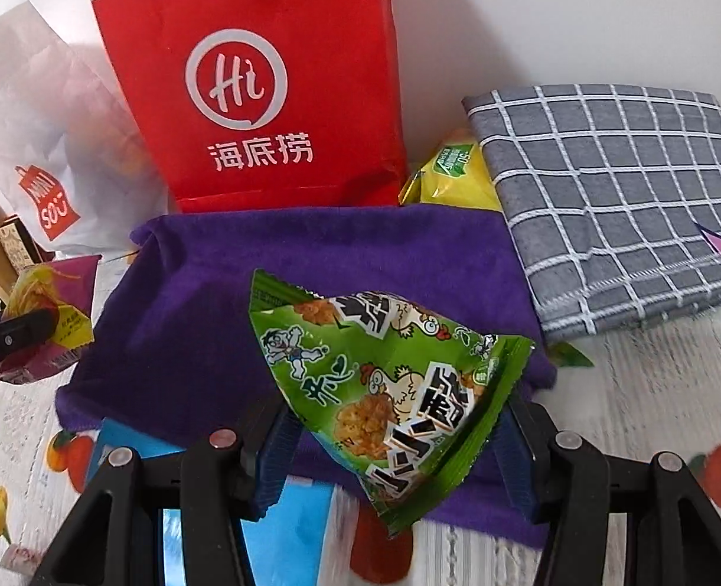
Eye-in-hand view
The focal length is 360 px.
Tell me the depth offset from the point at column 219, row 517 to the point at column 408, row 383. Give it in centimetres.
The point at column 408, row 383 is 3.4 cm farther back.
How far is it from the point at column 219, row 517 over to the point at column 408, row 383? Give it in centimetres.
It comes to 5.6 cm.
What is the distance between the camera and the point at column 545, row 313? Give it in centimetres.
That's 21.7 cm.
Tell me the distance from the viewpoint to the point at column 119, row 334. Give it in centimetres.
Roughly 26.8 cm from the viewpoint.
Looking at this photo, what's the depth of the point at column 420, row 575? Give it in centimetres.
Its depth is about 15.4 cm.
